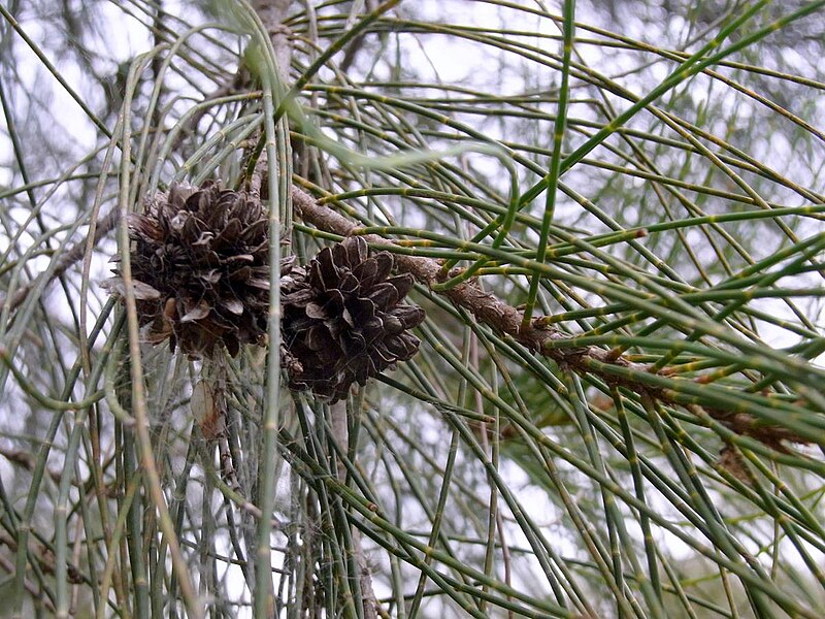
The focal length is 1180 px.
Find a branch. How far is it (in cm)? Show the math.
Position in the image: (543, 334)
Edges: (292, 198), (807, 442)
Size in pixels = √((807 − 292)² + (442 − 198)²) = 570 px
Physical size ≈ 5.9 cm
Depth = focal length × physical size / size in pixels = 1180 × 5.9 / 570 = 12.2 cm
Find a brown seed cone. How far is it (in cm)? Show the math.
Position in the image: (201, 269)
Edges: (193, 187), (207, 356)
Size in pixels = √((207 − 193)² + (356 − 187)²) = 170 px
Physical size ≈ 1.6 cm
Depth = focal length × physical size / size in pixels = 1180 × 1.6 / 170 = 11.1 cm
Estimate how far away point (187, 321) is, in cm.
11.1
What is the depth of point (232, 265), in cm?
11.3
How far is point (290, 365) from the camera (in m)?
0.119
